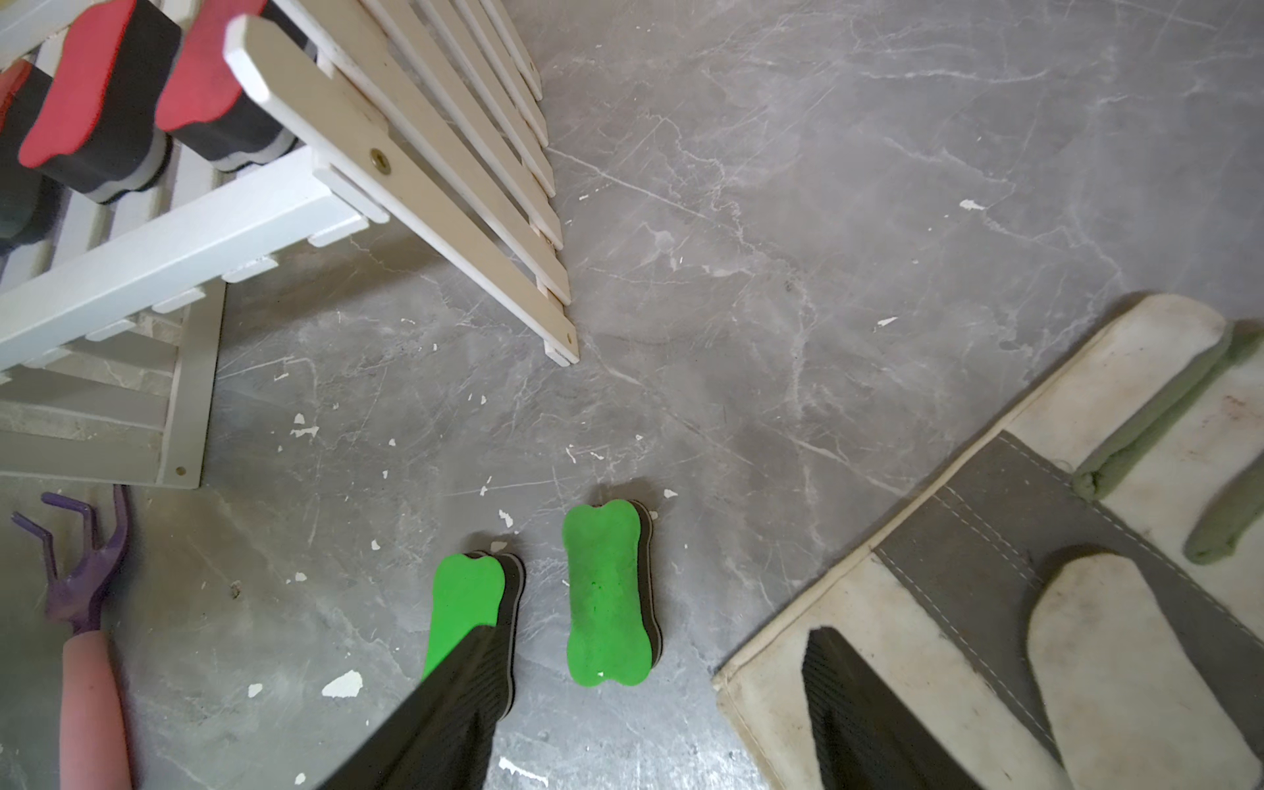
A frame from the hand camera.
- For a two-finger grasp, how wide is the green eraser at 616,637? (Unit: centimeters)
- 3.7 centimeters or so.
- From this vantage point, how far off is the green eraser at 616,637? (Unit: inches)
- Looks like 7.5 inches.
